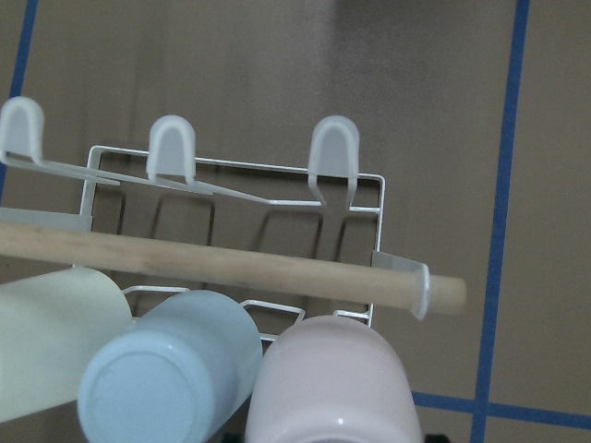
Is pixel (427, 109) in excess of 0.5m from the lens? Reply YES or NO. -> NO
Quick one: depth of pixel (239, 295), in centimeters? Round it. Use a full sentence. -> In this image, the depth of pixel (239, 295) is roughly 33cm.
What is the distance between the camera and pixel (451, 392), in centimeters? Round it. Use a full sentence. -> Looking through the camera, pixel (451, 392) is about 32cm away.
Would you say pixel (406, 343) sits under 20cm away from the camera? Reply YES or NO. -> NO
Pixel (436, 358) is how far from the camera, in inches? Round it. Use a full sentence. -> Pixel (436, 358) appears at a camera distance of 13in.
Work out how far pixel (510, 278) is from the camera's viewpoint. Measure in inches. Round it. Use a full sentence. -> The estimated depth of pixel (510, 278) from the camera is 13in.
